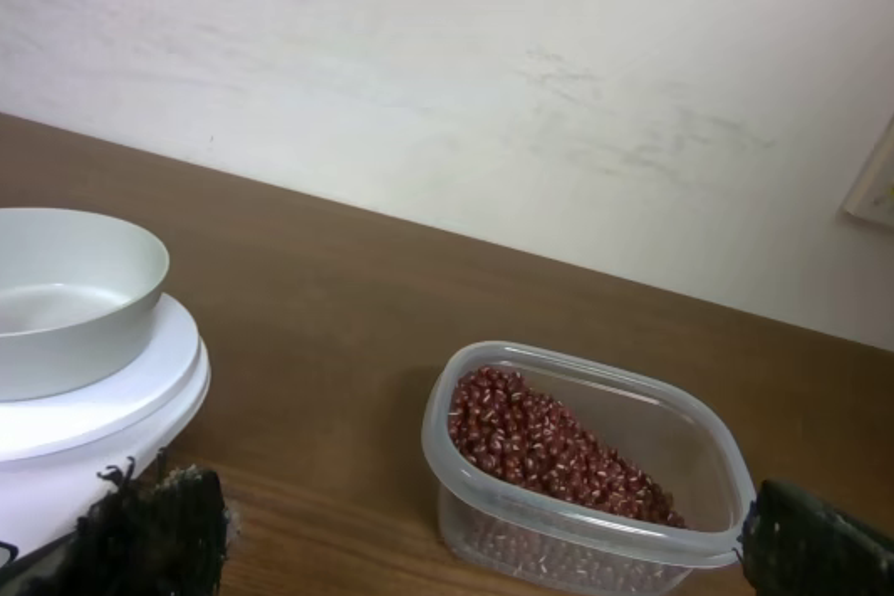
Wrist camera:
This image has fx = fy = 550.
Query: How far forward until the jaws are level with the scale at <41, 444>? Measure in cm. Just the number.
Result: 11.4
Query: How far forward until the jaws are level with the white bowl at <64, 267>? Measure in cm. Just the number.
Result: 21.3
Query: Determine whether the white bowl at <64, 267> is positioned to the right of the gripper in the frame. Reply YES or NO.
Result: NO
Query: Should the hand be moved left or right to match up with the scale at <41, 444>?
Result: left
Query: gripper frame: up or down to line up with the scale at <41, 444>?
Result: down
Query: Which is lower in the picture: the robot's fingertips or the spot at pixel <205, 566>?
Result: the spot at pixel <205, 566>
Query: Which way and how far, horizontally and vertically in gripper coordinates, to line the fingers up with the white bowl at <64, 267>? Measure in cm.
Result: 24.6 to the left, 3.9 down
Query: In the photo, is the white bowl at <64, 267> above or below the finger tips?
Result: above
